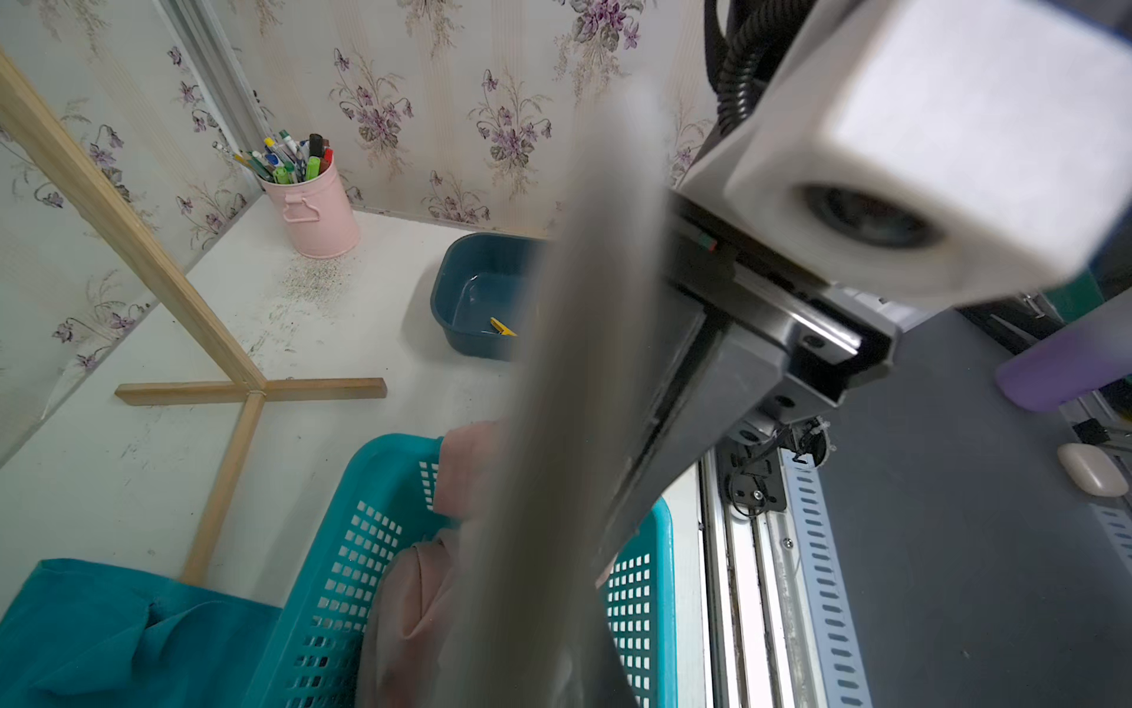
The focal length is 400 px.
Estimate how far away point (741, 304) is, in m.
0.109
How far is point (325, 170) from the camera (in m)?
0.510
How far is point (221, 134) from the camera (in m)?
0.607
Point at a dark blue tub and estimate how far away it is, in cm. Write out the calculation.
Pixel: (489, 261)
Opposite edges: (465, 354), (497, 234)
Span in pixels = √((497 − 465)² + (354 − 234)²) = 124 px
Actual span ≈ 16.8 cm
Distance from the camera = focal length × actual span ÷ span in pixels = 400 × 16.8 ÷ 124 = 54.2 cm
